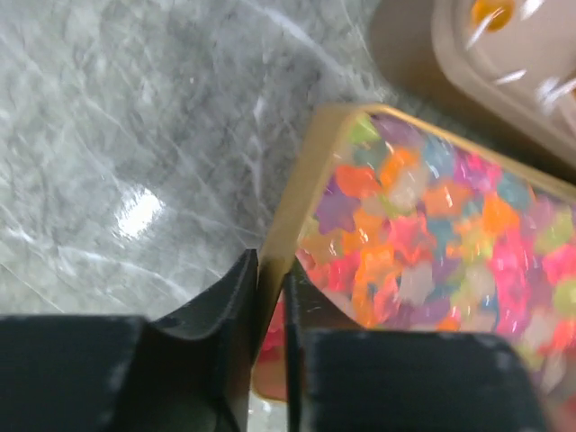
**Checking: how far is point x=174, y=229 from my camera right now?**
15.7 centimeters

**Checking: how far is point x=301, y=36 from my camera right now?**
14.0 centimeters

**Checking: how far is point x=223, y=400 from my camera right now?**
6.4 centimeters

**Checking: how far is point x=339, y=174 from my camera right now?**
14.5 centimeters

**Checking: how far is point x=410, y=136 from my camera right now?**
14.7 centimeters

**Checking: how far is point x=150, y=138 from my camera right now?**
14.3 centimeters

